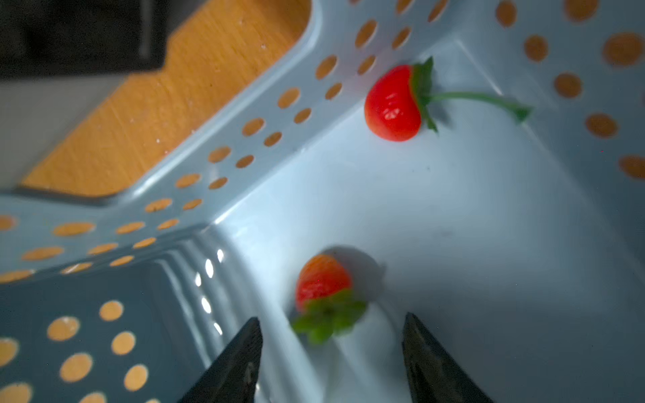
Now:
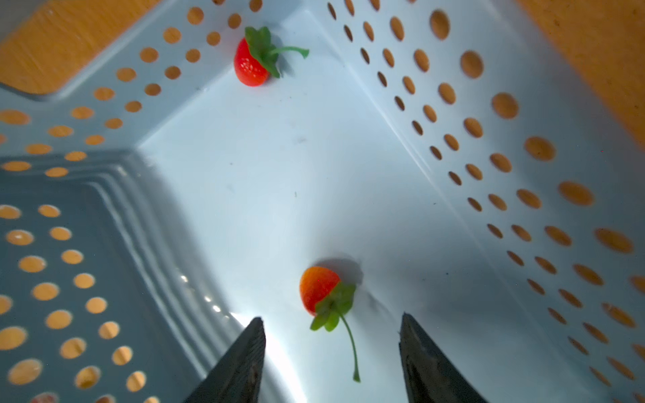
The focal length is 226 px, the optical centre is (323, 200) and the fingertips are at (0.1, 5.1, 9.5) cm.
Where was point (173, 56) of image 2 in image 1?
[279, 122]
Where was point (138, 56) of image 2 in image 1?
[239, 131]
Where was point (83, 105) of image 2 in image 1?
[161, 197]
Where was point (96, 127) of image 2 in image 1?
[172, 212]
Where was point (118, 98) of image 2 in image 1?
[203, 180]
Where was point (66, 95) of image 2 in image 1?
[141, 193]
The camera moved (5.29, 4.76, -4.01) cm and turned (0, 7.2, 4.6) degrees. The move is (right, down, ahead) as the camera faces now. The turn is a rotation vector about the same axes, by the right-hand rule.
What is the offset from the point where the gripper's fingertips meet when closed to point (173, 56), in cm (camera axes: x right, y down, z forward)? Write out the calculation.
Same point in image 1: (279, 122)
Lens distortion: small
Corrected for the turn = (279, 122) rotated by (0, -7.2, -4.6) degrees = (242, 124)
Parallax in x = 242 - 173 = 69 px
Pixels from centre = 242 - 323 = -81 px
Depth = (focal length * move right - pixels from centre * move ahead) / parallax = (226 * 5.29 - (-81) * (-4.01)) / 69 = (1195.54 - 324.81) / 69 = 870.73 / 69 = 12.6 cm
Right of the camera ≈ -8.4 cm
Down from the camera ≈ -7.5 cm
Offset = (right, down, depth) - fingertips = (-8.4, -7.5, 12.6) - (0.1, 5.1, 9.5) = (-8.5, -12.6, 3.1) cm
If I closed now, would that point be between the fingertips? no
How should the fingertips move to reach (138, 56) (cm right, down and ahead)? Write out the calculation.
Same point in image 1: (239, 131)
Lens distortion: small
Corrected for the turn = (239, 131) rotated by (0, -7.2, -4.6) degrees = (199, 135)
Parallax in y = 135 - 56 = 79 px
Pixels from centre = 135 - 200 = -65 px
Depth = (focal length * move down - pixels from centre * move ahead) / parallax = (226 * 4.76 - (-65) * (-4.01)) / 79 = (1075.76 - 260.65) / 79 = 815.11 / 79 = 10.3 cm
Right of the camera ≈ -8.4 cm
Down from the camera ≈ -6.1 cm
Offset = (right, down, depth) - fingertips = (-8.4, -6.1, 10.3) - (0.1, 5.1, 9.5) = (-8.5, -11.2, 0.8) cm
If I closed now, would that point be between the fingertips? no
